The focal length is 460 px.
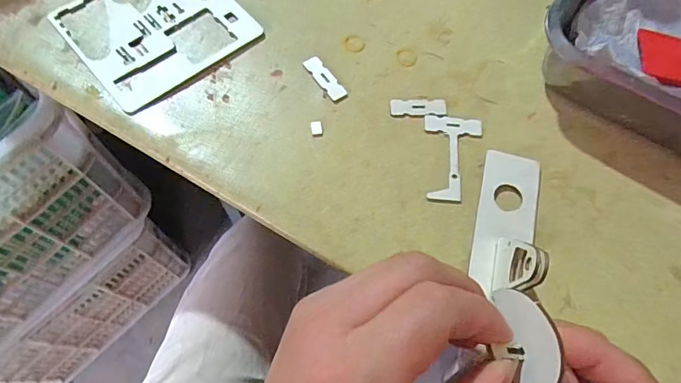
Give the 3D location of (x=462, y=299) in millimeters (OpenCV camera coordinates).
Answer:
(46, 41, 174)

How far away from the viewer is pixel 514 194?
1.233 ft

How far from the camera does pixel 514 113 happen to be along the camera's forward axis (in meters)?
0.41

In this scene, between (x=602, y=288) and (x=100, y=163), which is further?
(x=100, y=163)

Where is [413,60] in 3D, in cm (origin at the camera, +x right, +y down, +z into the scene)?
(6.8, -12.2, 43.0)

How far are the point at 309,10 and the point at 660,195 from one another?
35.4cm

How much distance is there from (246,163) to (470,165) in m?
0.19

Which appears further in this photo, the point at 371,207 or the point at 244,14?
the point at 244,14

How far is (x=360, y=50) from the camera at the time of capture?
43.3cm

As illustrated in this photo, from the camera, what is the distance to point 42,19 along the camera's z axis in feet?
1.41

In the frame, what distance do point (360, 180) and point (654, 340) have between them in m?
0.25

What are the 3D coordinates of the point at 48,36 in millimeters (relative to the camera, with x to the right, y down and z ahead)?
(-267, -142, 423)

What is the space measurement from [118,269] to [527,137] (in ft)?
2.44

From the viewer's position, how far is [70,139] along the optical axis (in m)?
0.58

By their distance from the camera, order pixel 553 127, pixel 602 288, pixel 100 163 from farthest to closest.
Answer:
pixel 100 163
pixel 553 127
pixel 602 288

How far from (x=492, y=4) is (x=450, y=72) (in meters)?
0.10

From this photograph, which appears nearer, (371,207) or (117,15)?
(371,207)

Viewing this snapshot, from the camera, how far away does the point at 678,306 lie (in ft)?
1.14

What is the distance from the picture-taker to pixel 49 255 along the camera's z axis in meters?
0.68

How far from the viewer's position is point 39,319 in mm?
756

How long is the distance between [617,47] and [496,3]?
119mm

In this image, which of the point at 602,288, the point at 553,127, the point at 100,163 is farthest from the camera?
the point at 100,163

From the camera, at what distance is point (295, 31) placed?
0.44 m
